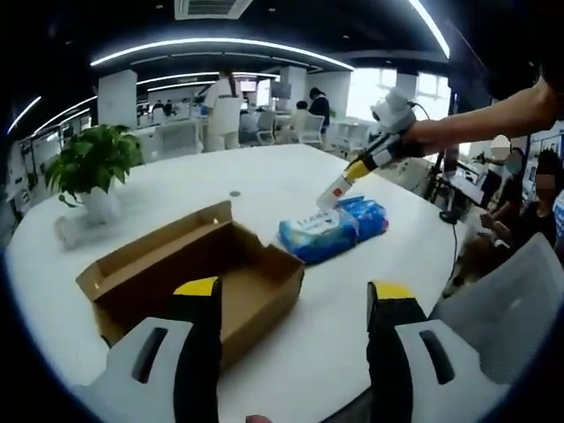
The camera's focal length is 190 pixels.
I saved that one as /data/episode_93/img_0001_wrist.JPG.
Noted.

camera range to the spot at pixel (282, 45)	3.5 m.
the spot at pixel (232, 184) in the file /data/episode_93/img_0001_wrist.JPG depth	0.6 m.
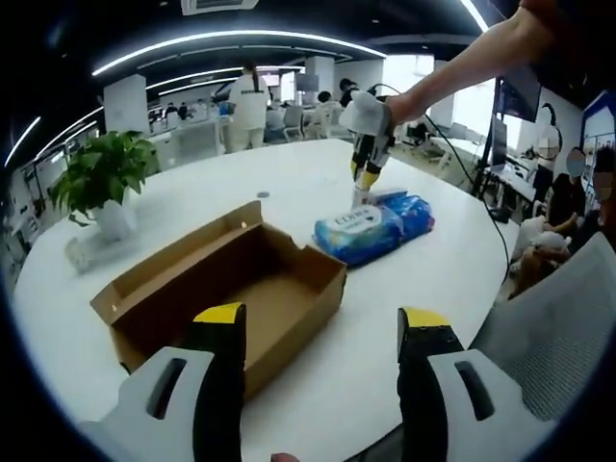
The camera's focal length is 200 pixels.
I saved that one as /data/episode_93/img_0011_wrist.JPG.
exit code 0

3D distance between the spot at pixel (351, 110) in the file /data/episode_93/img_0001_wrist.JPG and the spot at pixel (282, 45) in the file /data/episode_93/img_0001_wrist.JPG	2.9 m.
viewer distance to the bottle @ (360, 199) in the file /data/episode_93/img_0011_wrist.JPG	0.4 m.
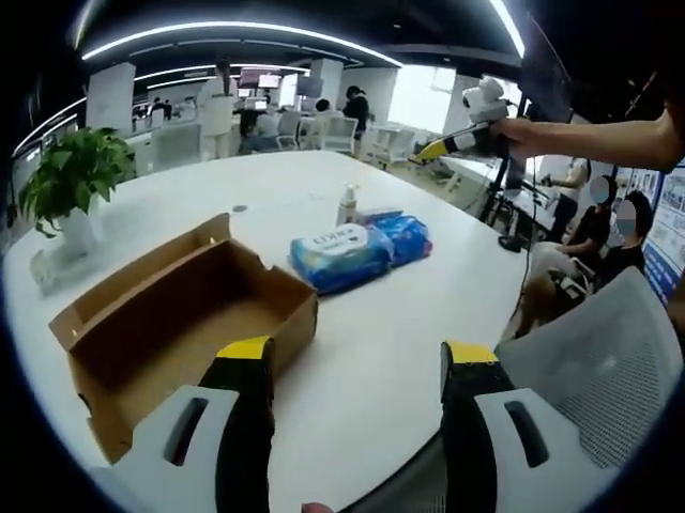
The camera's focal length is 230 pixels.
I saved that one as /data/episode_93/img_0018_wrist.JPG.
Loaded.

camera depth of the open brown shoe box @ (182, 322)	0.2 m.
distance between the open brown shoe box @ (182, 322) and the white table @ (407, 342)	0.3 m.
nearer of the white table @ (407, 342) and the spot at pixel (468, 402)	The spot at pixel (468, 402).
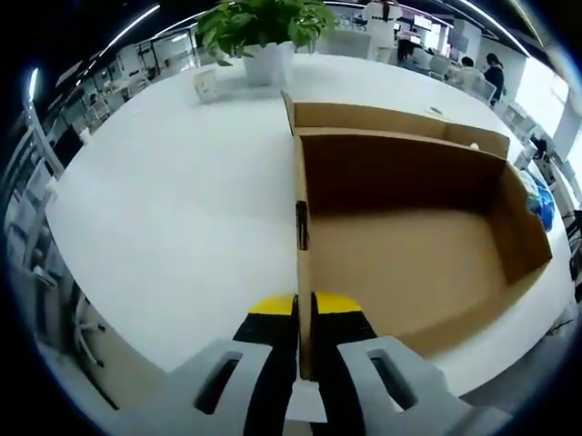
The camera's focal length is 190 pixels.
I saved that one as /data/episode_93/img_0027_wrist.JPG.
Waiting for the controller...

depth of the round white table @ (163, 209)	0.2 m.
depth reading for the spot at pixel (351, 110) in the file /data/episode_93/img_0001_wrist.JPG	5.2 m.
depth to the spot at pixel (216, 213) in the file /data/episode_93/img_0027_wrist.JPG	0.2 m.
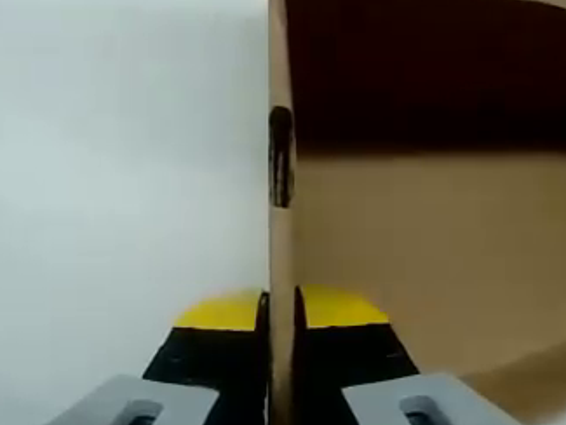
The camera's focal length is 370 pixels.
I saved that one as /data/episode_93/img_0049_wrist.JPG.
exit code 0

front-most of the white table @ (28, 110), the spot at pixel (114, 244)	The spot at pixel (114, 244).
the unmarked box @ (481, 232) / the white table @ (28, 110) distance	0.3 m.
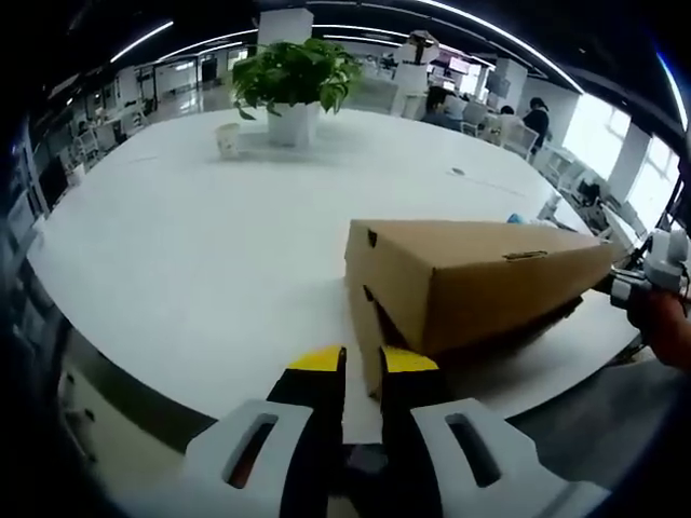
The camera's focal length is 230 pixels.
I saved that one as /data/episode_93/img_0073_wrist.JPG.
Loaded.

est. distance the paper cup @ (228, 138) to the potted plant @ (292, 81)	0.2 m.
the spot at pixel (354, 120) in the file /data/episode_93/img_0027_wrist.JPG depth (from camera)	0.3 m.
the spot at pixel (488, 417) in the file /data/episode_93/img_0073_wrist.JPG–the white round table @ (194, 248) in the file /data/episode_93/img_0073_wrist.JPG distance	0.4 m.
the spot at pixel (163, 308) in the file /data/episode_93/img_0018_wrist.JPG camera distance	0.2 m.
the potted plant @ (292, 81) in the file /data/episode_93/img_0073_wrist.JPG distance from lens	0.4 m.
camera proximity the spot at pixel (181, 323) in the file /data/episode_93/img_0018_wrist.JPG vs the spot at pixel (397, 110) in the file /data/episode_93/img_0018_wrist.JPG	The spot at pixel (181, 323) in the file /data/episode_93/img_0018_wrist.JPG.
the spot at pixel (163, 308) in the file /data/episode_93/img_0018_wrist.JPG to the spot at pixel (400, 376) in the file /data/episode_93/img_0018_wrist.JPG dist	0.3 m.
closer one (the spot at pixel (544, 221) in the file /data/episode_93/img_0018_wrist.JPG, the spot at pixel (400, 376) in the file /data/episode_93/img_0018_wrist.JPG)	The spot at pixel (400, 376) in the file /data/episode_93/img_0018_wrist.JPG.
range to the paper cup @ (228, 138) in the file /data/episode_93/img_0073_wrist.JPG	0.5 m.
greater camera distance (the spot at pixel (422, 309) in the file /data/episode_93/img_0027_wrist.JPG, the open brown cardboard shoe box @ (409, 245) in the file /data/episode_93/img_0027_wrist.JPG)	The open brown cardboard shoe box @ (409, 245) in the file /data/episode_93/img_0027_wrist.JPG.
